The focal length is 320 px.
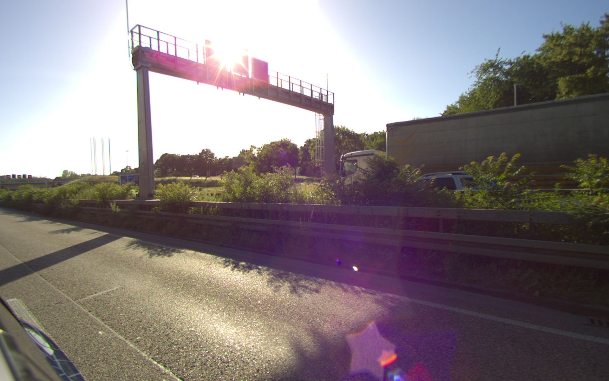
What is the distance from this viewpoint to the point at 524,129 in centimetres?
1103

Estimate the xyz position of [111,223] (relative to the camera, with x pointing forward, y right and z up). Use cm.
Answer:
(1491, -889, -153)

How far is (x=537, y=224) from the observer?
486 centimetres

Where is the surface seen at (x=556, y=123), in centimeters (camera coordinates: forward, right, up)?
(1045, 849, 211)

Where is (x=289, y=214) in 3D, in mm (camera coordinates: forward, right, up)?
(8334, -281, -635)

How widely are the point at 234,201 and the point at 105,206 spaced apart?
433 inches

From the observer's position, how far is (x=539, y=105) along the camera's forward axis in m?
10.7

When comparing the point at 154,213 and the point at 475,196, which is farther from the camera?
the point at 154,213

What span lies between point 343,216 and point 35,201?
103ft

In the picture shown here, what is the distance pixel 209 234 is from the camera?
31.4 feet

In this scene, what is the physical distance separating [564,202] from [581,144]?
730 cm

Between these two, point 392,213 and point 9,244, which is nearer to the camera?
point 392,213

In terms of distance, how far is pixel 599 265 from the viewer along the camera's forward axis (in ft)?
13.4

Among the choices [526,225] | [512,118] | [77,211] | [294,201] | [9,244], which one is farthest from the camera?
[77,211]

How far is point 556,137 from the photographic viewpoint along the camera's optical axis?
34.3 feet

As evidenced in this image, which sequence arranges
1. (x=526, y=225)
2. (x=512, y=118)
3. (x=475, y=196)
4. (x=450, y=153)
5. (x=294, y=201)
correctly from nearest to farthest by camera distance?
(x=526, y=225), (x=475, y=196), (x=294, y=201), (x=512, y=118), (x=450, y=153)

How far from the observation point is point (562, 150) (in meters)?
10.3

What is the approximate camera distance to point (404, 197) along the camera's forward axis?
6.52 meters

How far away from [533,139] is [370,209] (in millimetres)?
8106

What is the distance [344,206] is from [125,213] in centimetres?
1177

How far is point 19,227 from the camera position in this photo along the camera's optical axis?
14.9 m

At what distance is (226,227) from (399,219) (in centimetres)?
544

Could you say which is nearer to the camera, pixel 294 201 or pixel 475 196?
pixel 475 196
